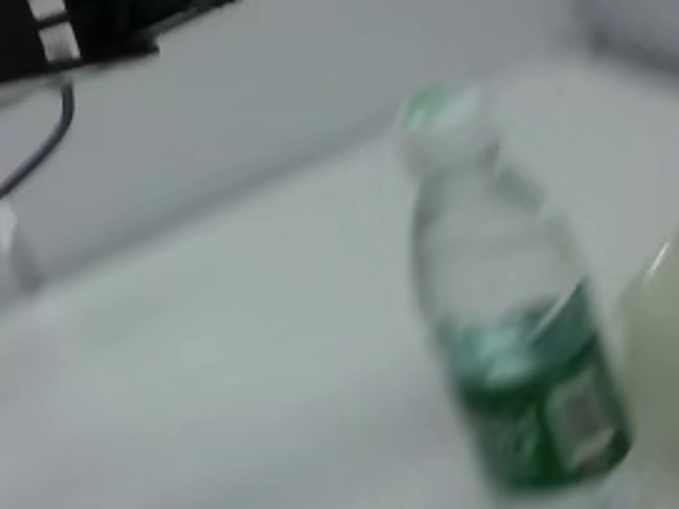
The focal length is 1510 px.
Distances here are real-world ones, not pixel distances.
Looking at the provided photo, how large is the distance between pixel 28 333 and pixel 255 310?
0.496ft

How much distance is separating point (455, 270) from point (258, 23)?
1.434 feet

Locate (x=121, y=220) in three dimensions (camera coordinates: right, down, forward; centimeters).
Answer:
(-13.6, -2.1, 94.1)

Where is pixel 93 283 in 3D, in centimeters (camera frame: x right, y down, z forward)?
(-14.8, 1.7, 91.0)

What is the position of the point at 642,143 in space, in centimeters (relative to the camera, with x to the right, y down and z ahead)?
(17.1, -6.3, 84.9)

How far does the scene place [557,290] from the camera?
0.520m

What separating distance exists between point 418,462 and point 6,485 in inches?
8.52

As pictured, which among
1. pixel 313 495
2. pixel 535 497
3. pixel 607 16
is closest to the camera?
pixel 535 497

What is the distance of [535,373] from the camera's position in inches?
20.60

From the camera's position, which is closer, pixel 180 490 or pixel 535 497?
pixel 535 497

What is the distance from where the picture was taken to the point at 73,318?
87.7 centimetres

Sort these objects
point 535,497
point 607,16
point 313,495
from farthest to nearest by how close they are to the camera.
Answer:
point 607,16 > point 313,495 > point 535,497

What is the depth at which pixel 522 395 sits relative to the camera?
52.7cm

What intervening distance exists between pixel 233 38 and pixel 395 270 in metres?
0.204

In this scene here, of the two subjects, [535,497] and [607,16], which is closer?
[535,497]

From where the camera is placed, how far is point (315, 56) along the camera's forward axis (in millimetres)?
942

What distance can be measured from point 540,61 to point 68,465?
1.455ft

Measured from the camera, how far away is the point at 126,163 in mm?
925

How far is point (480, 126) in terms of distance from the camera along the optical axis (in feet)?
1.621

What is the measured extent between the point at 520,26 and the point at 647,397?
0.456 m

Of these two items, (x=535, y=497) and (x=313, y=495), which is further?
(x=313, y=495)

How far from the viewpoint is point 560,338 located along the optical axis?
1.713 feet

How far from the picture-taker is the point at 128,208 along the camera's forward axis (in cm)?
93.9
